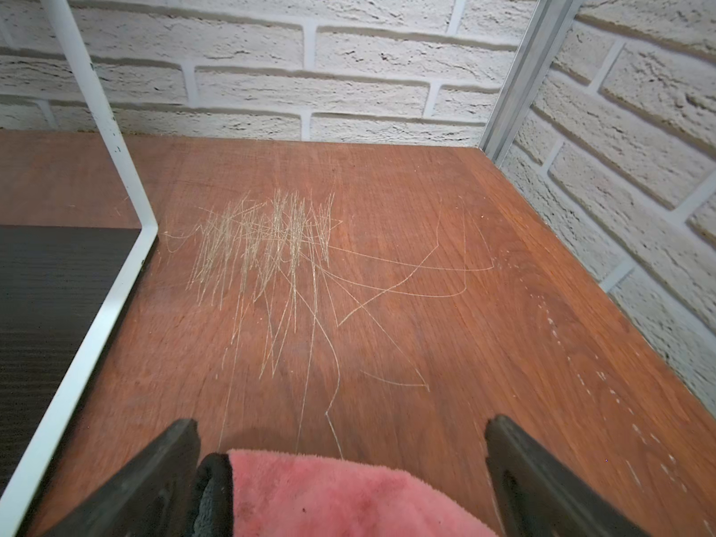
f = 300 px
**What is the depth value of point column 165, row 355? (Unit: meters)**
0.185

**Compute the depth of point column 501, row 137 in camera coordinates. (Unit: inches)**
17.6

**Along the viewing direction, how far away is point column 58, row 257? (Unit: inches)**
8.5

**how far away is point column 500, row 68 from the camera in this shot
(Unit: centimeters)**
40.4

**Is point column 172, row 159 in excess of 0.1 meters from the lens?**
Yes

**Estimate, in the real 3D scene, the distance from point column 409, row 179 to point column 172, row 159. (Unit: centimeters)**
27.5

